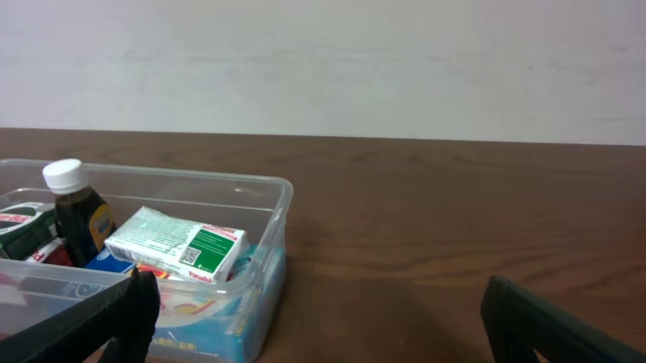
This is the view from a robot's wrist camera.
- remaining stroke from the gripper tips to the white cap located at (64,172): 18 cm.
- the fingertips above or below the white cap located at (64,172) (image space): Below.
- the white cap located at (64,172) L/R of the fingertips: Left.
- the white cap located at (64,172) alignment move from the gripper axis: Left: 22 cm and down: 4 cm.
